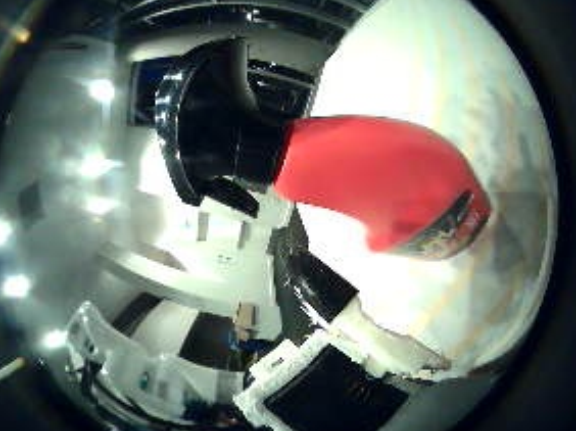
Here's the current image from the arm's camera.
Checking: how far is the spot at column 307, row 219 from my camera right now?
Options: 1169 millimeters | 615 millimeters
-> 615 millimeters
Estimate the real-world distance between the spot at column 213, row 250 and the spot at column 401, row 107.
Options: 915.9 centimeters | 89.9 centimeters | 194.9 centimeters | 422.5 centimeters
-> 422.5 centimeters
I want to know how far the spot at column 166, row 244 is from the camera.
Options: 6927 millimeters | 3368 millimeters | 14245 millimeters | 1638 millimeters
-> 3368 millimeters
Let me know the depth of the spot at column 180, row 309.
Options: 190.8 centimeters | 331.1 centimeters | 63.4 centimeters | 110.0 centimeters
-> 331.1 centimeters
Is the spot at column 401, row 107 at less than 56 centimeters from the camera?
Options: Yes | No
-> Yes
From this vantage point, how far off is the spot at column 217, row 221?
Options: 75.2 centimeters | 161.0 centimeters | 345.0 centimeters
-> 345.0 centimeters
